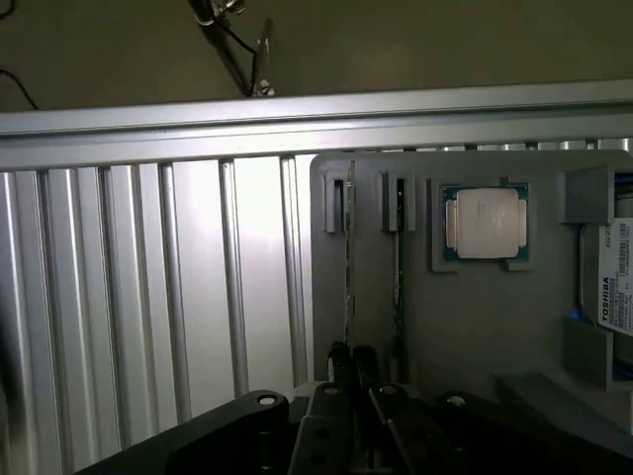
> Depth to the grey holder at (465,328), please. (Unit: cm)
Approx. 24.4 cm.
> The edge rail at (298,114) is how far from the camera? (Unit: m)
Approx. 0.248 m.
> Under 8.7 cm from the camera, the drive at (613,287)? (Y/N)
N.
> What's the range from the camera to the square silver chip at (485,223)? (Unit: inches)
Approx. 9.0 in.
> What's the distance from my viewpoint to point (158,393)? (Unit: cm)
Approx. 25.5 cm.
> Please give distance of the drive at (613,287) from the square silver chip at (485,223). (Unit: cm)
Approx. 7.4 cm.
